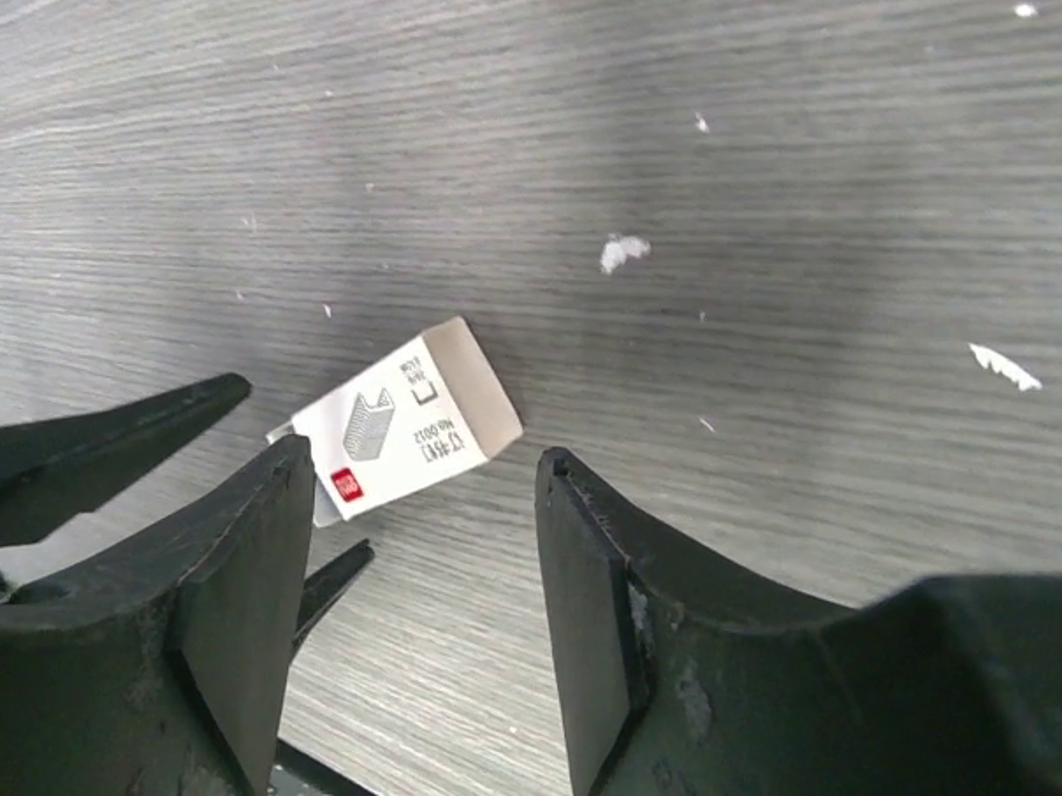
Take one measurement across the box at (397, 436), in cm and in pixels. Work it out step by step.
True span ≈ 3.0 cm
Edges: (363, 373), (426, 487)
Span in pixels = √((426 − 363)² + (487 − 373)²) = 130 px
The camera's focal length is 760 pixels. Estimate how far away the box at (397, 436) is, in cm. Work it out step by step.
Distance from the camera = focal length × true span / span in pixels = 760 × 3.0 / 130 = 17.5 cm
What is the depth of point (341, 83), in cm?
17.3
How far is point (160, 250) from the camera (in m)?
0.234
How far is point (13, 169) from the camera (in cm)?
27.1
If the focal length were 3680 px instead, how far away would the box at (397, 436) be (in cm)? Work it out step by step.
Distance from the camera = focal length × true span / span in pixels = 3680 × 3.0 / 130 = 84.9 cm
